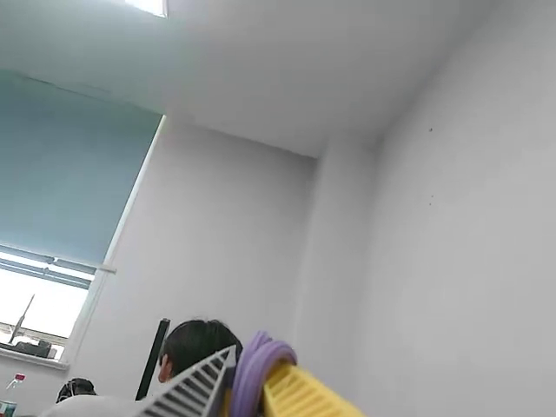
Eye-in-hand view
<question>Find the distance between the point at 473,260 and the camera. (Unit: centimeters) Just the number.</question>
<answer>121.0</answer>
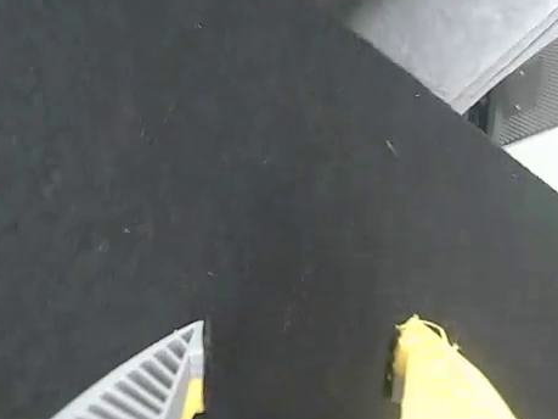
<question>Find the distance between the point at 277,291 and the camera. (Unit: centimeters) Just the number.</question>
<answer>15.0</answer>
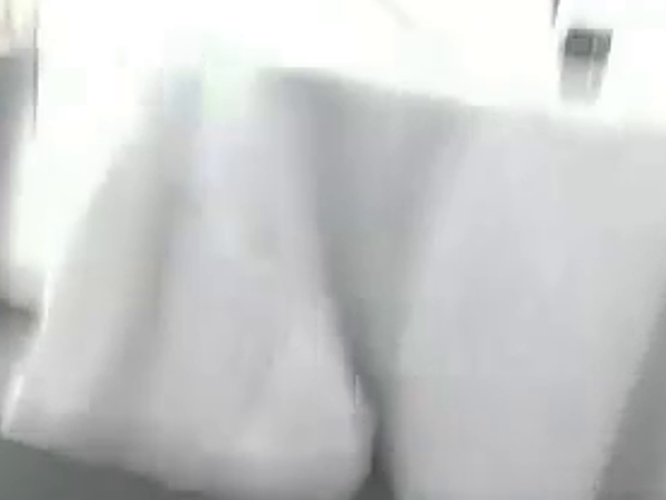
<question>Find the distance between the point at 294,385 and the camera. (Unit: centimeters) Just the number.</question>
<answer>51.2</answer>
